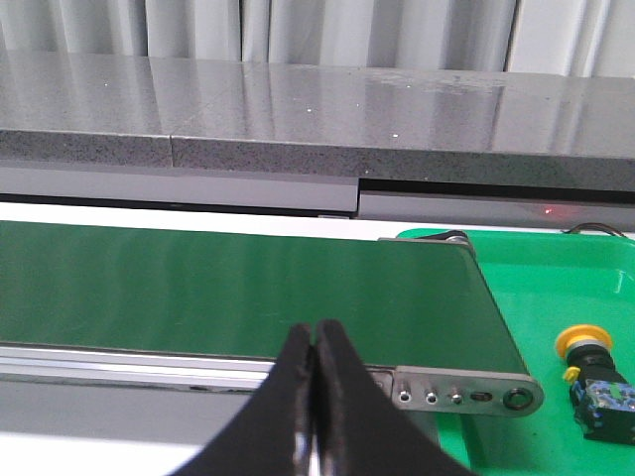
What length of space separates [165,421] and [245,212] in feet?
1.073

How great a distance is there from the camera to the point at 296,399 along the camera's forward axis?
0.080 metres

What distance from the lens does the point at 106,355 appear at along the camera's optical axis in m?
0.275

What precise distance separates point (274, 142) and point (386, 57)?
0.639 meters

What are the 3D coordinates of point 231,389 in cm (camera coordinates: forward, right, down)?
(27.8, -4.7, 9.2)

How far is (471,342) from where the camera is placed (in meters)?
0.291

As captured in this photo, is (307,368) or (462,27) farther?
(462,27)

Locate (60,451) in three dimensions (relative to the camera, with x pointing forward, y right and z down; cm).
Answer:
(29.4, -15.2, 13.4)

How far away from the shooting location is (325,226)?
58.1 centimetres

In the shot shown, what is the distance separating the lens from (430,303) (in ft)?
1.068

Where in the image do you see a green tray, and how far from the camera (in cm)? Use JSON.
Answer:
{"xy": [515, 268], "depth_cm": 50.1}

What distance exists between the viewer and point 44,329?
0.290 metres

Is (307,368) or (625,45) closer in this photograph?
(307,368)

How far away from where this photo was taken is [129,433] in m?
0.307

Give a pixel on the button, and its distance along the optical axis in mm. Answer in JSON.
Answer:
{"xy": [595, 372], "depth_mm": 327}

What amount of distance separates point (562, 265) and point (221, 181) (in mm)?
390

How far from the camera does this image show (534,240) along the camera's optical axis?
501 mm

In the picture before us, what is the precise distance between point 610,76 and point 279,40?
0.727 meters

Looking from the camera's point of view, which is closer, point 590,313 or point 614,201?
point 590,313
